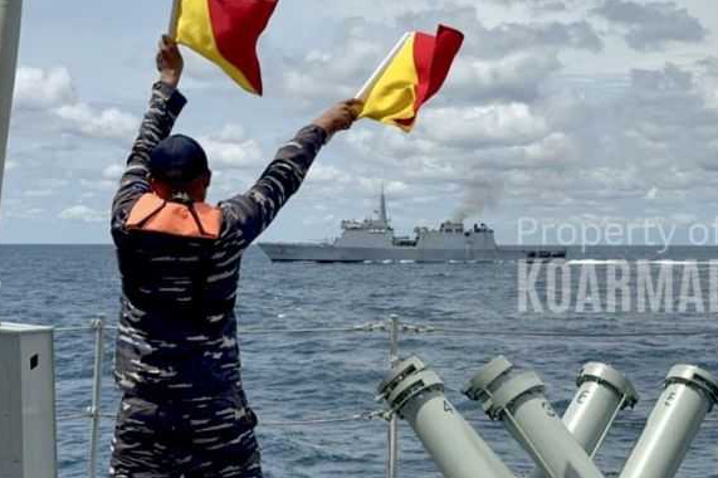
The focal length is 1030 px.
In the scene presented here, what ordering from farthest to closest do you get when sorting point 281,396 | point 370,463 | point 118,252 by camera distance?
1. point 281,396
2. point 370,463
3. point 118,252

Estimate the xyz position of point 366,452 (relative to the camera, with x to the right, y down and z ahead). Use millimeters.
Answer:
(81, 2325, 11221)

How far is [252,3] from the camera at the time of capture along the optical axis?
10.1 feet

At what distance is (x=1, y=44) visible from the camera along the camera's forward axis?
119 inches

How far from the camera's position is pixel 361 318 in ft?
117

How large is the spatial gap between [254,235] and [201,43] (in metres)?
0.80

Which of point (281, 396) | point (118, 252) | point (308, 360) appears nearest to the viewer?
point (118, 252)

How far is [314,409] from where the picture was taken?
14.7 m

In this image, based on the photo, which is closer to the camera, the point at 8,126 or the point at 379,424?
the point at 8,126

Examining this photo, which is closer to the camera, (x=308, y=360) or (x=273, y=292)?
(x=308, y=360)

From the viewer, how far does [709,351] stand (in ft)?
71.9

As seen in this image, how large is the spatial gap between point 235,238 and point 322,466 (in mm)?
8523

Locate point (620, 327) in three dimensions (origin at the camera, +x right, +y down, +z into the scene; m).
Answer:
(8.53, 2.89, 33.84)

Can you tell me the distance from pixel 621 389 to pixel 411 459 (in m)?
7.34

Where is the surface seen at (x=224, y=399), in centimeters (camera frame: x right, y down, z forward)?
(-32, 38, 245)

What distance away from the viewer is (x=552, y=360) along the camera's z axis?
21468mm

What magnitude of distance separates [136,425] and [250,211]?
578 millimetres

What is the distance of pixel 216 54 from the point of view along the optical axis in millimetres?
2999

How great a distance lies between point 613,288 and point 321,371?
5005 centimetres

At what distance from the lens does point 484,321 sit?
34909mm

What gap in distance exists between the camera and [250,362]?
19893 millimetres

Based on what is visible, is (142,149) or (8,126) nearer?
(142,149)

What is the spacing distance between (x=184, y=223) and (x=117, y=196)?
0.25 m
